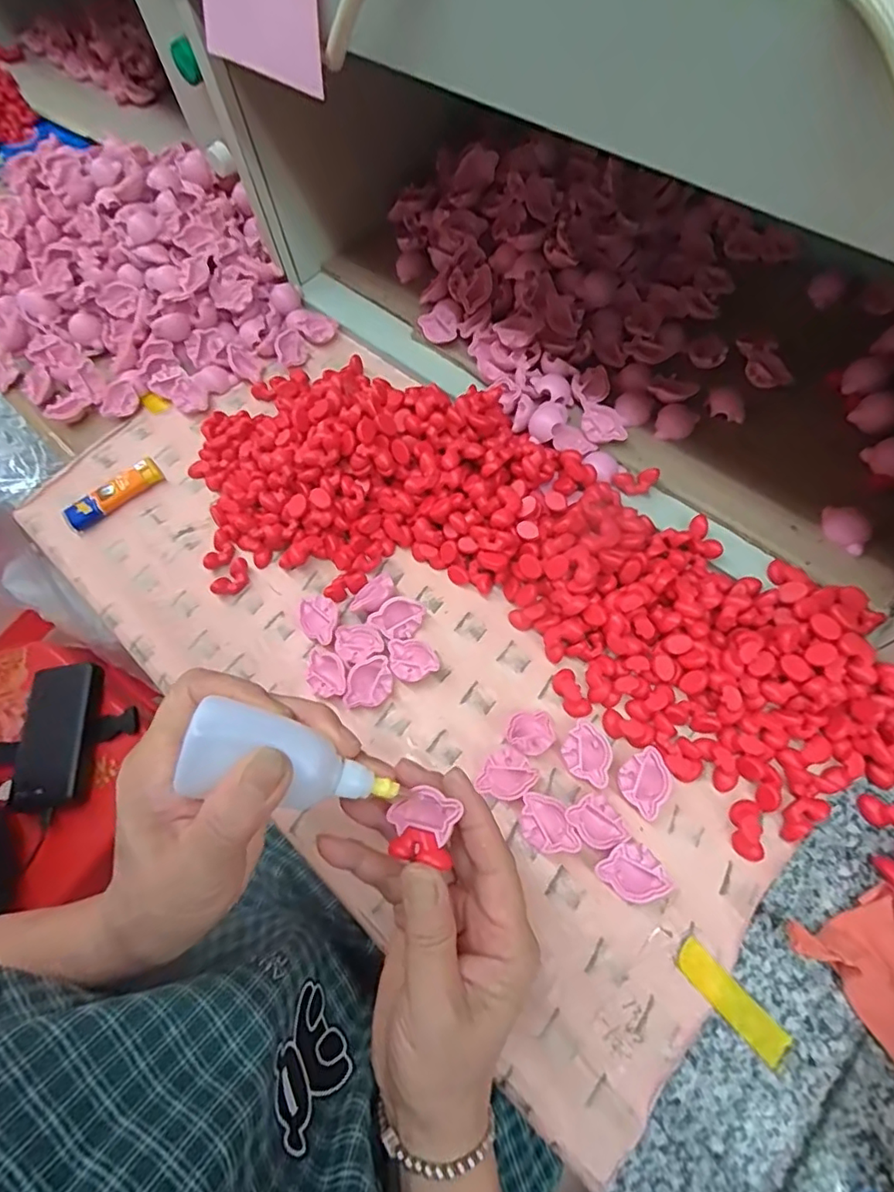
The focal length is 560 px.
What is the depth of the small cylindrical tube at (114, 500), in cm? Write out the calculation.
Endpoints: (67, 524), (159, 467)
True span ≈ 8.6 cm
Span in pixels = √((159 - 67)² + (524 - 467)²) = 108 px
Distance from the camera = focal length × true span / span in pixels = 560 × 8.6 / 108 = 44.6 cm
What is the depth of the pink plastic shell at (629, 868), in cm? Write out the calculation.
Endpoints: (612, 848), (661, 899)
True span ≈ 3.8 cm
Span in pixels = √((661 - 612)² + (899 - 848)²) = 71 px
Distance from the camera = focal length × true span / span in pixels = 560 × 3.8 / 71 = 30.0 cm
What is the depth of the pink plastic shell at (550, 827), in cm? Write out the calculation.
Endpoints: (529, 792), (559, 853)
True span ≈ 3.8 cm
Span in pixels = √((559 - 529)² + (853 - 792)²) = 68 px
Distance from the camera = focal length × true span / span in pixels = 560 × 3.8 / 68 = 31.3 cm
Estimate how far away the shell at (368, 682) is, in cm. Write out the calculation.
Endpoints: (372, 656), (372, 708)
True span ≈ 3.4 cm
Span in pixels = 708 - 656 = 52 px
Distance from the camera = focal length × true span / span in pixels = 560 × 3.4 / 52 = 36.6 cm
